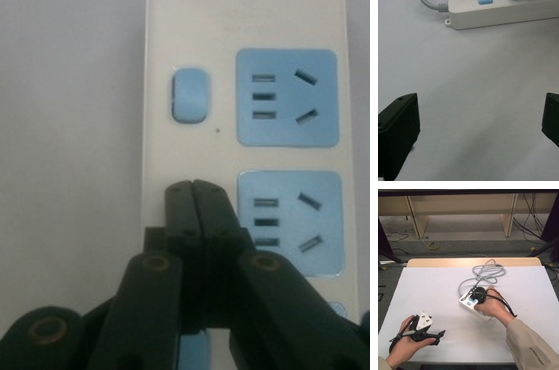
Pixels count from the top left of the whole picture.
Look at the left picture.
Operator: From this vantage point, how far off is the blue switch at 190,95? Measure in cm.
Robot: 11.3 centimeters
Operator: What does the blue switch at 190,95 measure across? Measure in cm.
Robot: 1.2 centimeters
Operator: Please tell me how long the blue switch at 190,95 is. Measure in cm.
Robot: 1.9 centimeters
